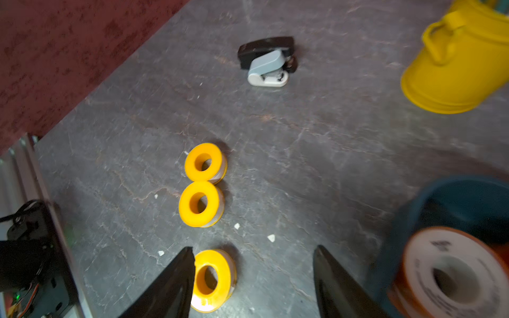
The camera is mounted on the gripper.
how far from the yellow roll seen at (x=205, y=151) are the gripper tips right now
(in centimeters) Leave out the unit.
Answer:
19.4
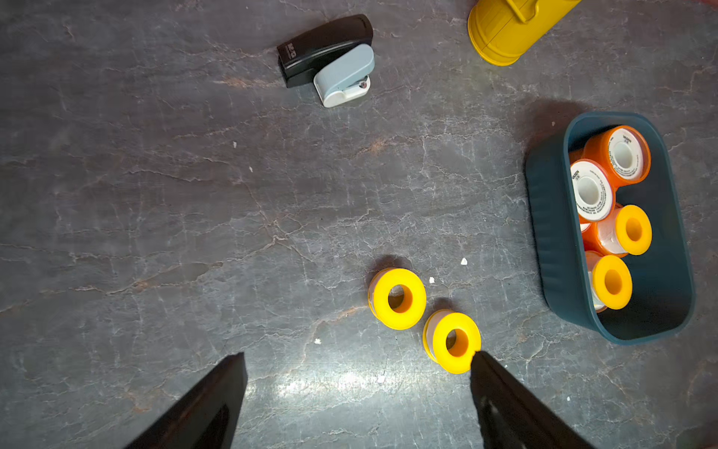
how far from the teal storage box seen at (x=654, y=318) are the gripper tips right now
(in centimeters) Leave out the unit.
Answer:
42.3
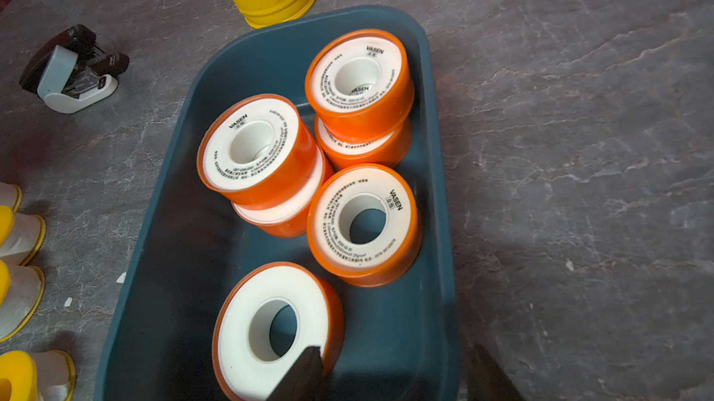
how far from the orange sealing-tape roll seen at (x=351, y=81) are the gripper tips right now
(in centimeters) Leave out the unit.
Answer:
16.8
